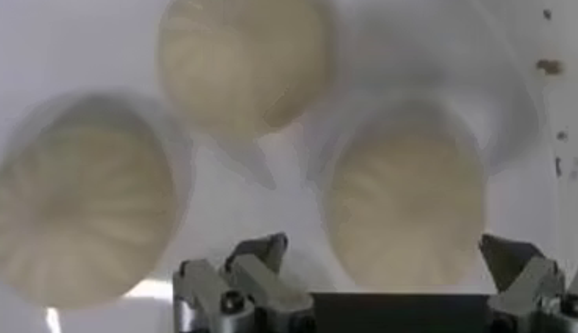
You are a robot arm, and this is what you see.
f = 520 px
- What depth would a depth sensor at the camera report for point column 349, row 322? Tell me briefly.
- Roughly 15.4 centimeters.
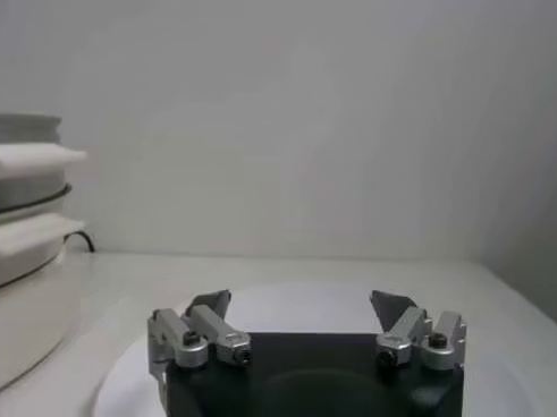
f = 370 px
- What depth would a depth sensor at the camera report for point column 141, row 307? Tell me briefly.
- Roughly 44.8 centimeters.
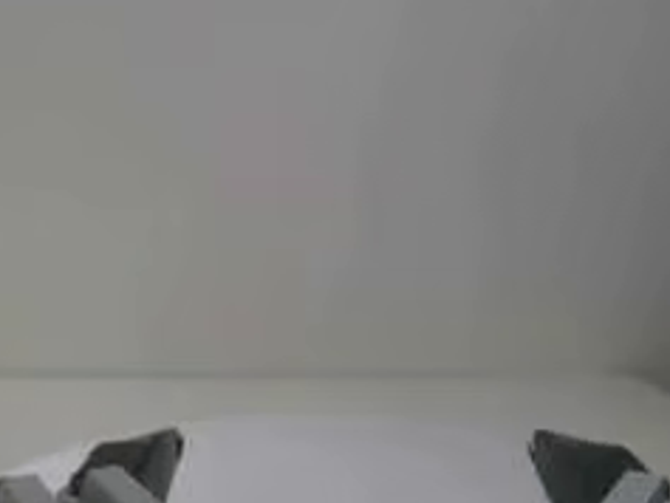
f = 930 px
- What depth would a depth sensor at the camera report for point column 414, row 289? Tell me briefly.
- Roughly 67.1 centimeters.
